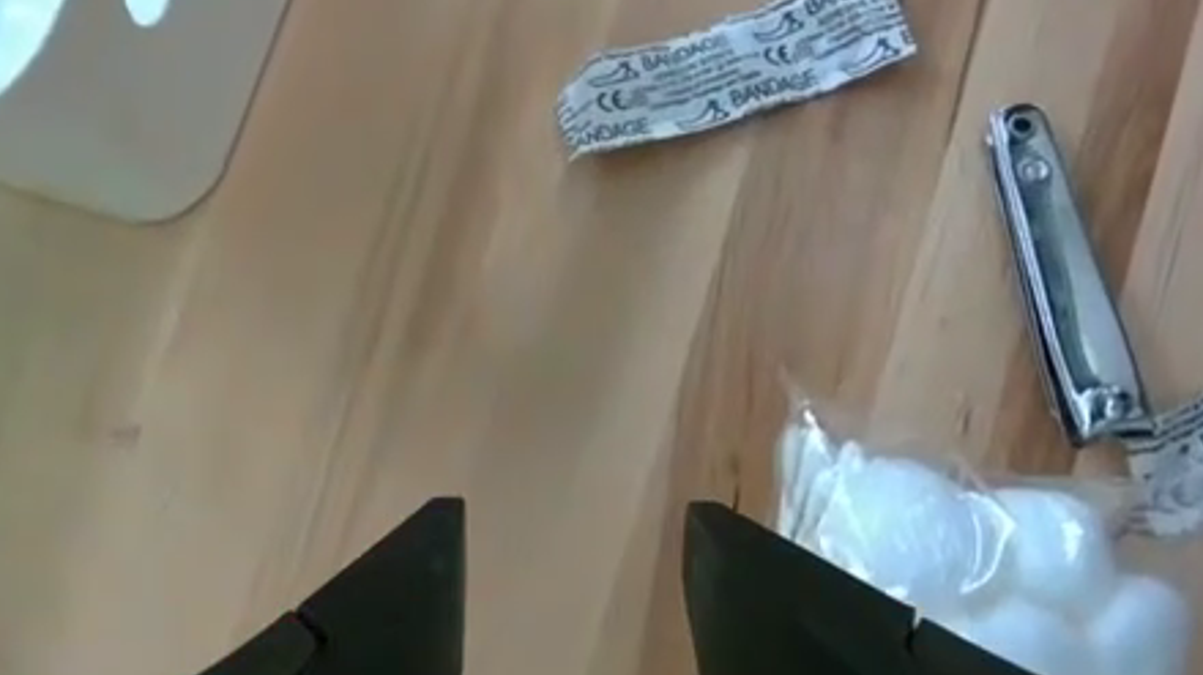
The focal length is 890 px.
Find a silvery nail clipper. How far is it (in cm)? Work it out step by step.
Location: (1062, 271)
Opposite edges: (1015, 104), (1110, 435)
Size in pixels = √((1110 − 1015)² + (435 − 104)²) = 344 px
True size ≈ 7.8 cm
Depth = focal length × true size / size in pixels = 890 × 7.8 / 344 = 20.2 cm
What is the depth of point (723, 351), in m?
0.213
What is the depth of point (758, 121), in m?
0.220
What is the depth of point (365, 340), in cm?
23.1
